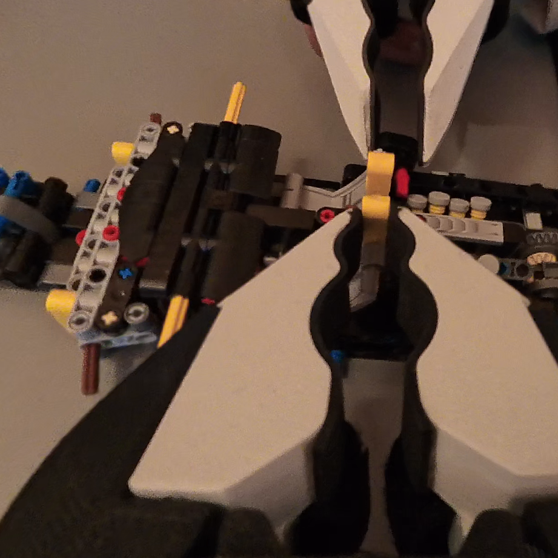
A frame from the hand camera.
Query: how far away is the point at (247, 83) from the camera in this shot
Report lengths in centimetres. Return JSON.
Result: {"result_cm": 26.6}
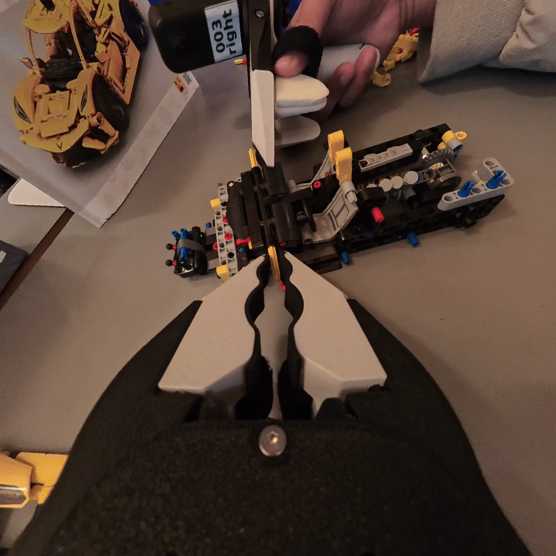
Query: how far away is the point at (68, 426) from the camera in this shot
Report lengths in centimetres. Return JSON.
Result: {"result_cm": 16.7}
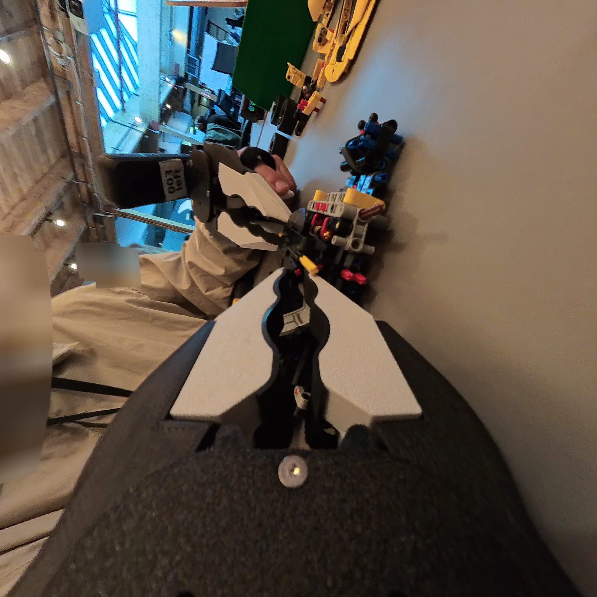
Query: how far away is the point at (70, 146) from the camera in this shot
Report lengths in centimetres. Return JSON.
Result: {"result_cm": 438.8}
